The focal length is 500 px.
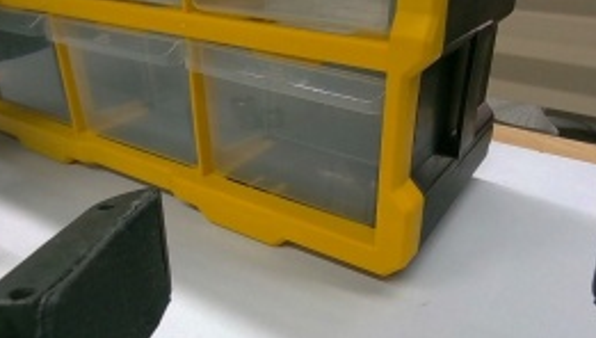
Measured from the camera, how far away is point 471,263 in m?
0.260

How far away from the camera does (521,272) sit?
0.826 ft

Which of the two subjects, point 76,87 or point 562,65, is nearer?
point 76,87

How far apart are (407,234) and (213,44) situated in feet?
0.444

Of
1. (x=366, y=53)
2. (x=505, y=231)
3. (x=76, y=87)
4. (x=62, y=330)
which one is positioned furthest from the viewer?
(x=76, y=87)

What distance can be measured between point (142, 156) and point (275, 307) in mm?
152

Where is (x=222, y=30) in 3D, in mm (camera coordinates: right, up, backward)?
(-36, 67, -247)

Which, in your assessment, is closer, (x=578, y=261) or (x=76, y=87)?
(x=578, y=261)

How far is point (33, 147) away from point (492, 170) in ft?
1.137

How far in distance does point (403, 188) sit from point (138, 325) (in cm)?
15.5

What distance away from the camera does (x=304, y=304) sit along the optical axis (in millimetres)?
237

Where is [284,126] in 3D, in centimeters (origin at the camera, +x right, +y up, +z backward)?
(-0.7, 2.2, -26.1)

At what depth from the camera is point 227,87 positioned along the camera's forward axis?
0.894ft

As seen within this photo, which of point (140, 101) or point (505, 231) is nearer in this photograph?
point (505, 231)

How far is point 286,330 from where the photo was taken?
0.728ft

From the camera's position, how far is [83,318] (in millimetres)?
71

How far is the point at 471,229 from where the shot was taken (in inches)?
11.41

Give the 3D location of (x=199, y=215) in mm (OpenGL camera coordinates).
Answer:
(-60, -29, -310)

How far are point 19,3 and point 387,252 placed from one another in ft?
0.948

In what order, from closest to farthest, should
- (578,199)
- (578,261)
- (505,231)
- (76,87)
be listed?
(578,261) → (505,231) → (578,199) → (76,87)

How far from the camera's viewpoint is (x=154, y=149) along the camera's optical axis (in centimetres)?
33.2

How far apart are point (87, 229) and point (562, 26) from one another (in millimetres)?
1401

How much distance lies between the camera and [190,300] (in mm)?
242
